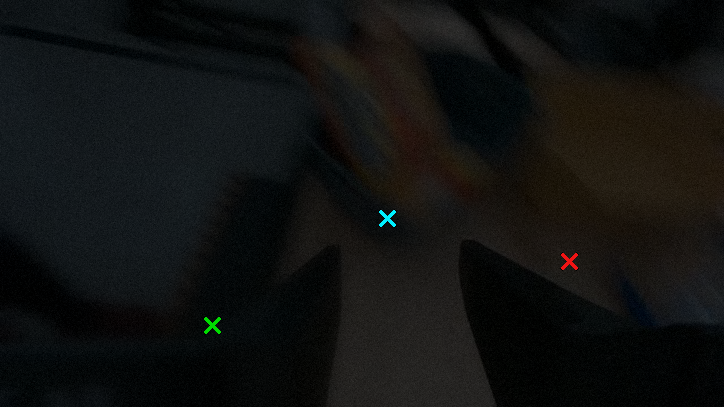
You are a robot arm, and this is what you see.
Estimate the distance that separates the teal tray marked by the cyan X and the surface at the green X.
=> Approximately 16.4 cm.
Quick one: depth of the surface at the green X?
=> Approximately 27.8 cm.
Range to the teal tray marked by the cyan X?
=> Approximately 32.4 cm.
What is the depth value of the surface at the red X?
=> Approximately 34.3 cm.
